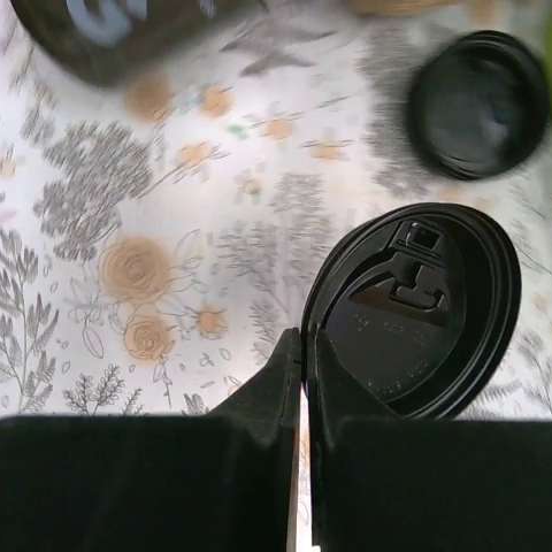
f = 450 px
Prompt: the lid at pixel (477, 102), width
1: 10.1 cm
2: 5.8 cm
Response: 1: 10.1 cm

